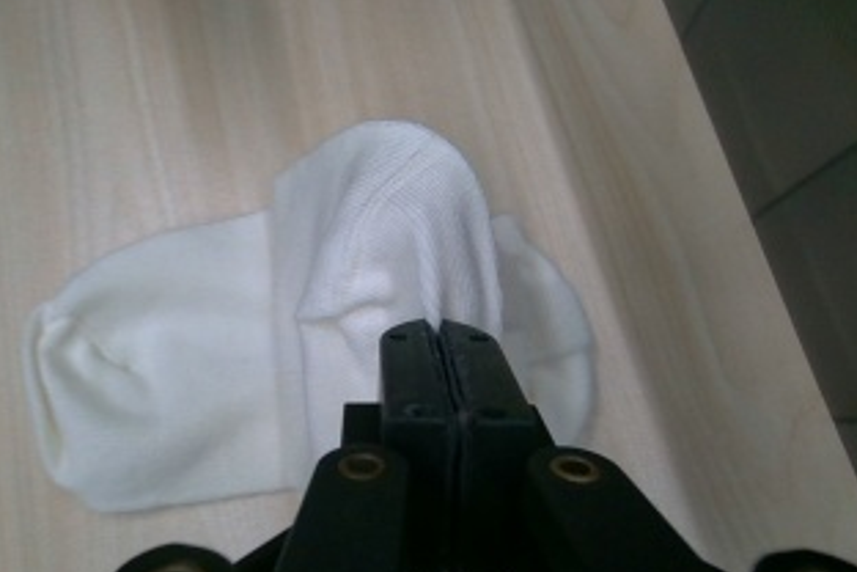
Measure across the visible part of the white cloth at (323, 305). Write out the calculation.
True span ≈ 15.5 cm
Endpoints: (22, 356), (553, 268)
Apparent span = sqrt((553 - 22)^2 + (356 - 268)^2) = 538 px
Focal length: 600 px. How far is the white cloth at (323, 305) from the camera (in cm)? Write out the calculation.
Depth = focal length * true span / apparent span = 600 * 15.5 / 538 = 17.3 cm
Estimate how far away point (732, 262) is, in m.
0.17
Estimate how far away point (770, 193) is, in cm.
15.7
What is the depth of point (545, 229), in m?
0.17
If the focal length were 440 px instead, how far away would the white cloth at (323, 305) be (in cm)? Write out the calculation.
Depth = focal length * true span / apparent span = 440 * 15.5 / 538 = 12.7 cm
